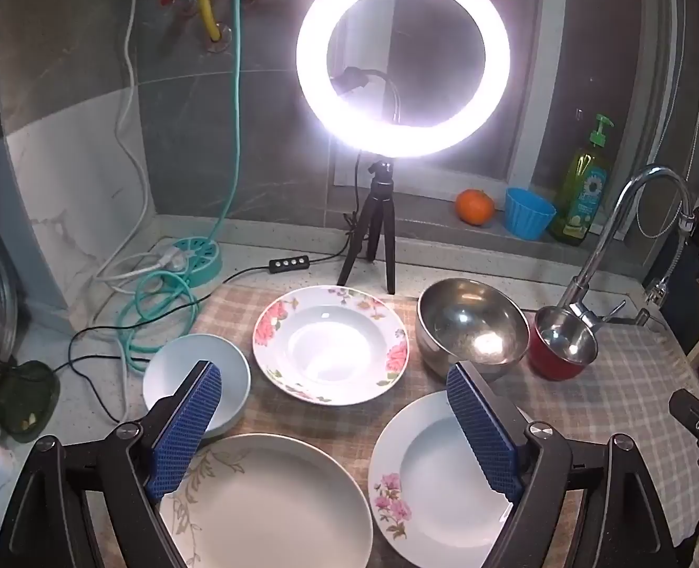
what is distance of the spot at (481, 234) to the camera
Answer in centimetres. 56.5 centimeters
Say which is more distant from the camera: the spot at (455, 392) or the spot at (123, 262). The spot at (123, 262)
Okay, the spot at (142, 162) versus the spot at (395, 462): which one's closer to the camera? The spot at (395, 462)
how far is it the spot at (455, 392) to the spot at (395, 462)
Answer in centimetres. 20.3 centimeters
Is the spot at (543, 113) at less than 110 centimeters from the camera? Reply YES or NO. YES
